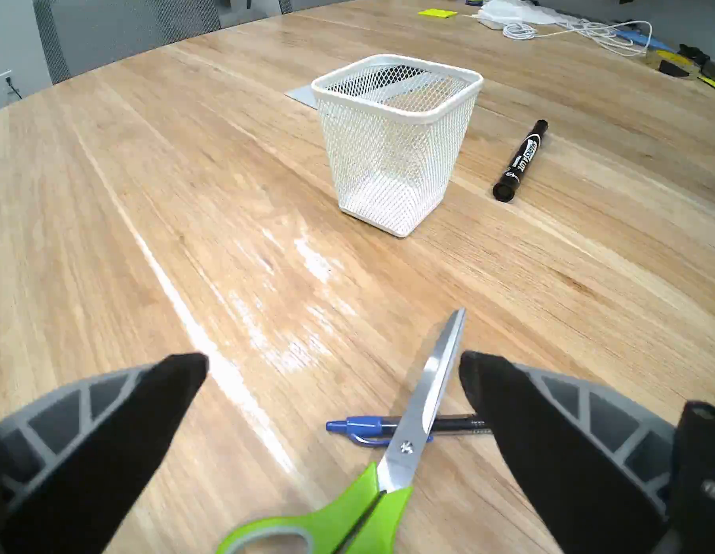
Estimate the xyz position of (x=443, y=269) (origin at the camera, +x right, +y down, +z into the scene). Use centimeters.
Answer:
(6.4, -0.5, 28.7)

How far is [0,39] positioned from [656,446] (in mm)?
2729

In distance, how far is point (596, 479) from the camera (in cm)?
6.1

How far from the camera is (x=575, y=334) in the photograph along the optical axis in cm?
24.6

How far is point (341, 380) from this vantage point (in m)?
0.226

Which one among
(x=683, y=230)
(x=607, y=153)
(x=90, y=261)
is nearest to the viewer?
(x=90, y=261)

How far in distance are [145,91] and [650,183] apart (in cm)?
70.3

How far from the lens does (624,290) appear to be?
10.64 inches

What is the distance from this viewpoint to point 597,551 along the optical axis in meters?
0.058

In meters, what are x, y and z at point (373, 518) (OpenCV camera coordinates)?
(0.008, 0.106, 0.164)

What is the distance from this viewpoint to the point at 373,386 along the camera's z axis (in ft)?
0.734

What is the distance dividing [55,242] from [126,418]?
33.2 cm

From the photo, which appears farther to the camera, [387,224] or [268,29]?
[268,29]

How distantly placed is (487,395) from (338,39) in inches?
31.87

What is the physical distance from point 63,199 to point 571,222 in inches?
19.46

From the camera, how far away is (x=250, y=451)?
0.198 metres

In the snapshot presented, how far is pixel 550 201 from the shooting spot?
0.343 meters

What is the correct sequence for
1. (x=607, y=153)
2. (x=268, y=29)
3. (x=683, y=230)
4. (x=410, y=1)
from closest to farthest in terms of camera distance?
(x=683, y=230) < (x=607, y=153) < (x=268, y=29) < (x=410, y=1)

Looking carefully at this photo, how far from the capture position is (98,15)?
2.569ft

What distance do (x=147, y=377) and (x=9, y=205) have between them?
439mm

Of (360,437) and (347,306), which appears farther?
(347,306)

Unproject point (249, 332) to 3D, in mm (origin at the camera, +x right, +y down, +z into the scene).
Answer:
(-70, 37, 249)

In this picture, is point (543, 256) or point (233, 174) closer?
point (543, 256)
